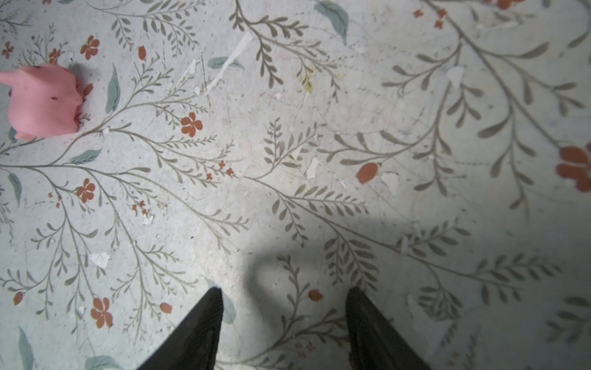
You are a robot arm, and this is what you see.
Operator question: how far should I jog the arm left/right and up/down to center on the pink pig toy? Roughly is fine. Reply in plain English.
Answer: Roughly 14 cm to the left and 7 cm up.
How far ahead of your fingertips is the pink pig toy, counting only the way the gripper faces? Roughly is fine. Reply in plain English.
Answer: 7 cm forward.
